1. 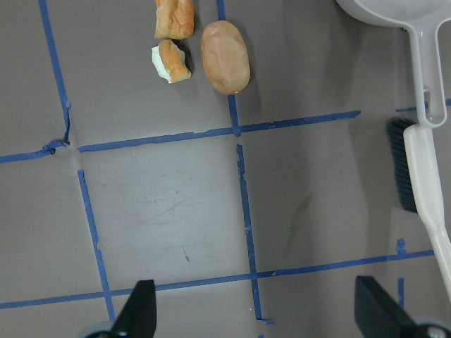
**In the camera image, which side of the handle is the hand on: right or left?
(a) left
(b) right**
(a) left

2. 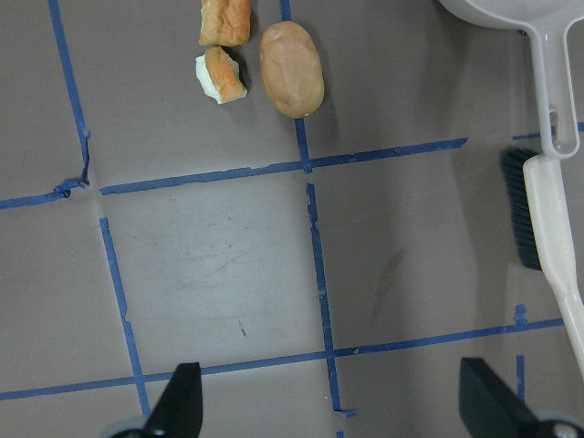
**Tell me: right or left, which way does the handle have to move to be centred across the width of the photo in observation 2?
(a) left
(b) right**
(a) left

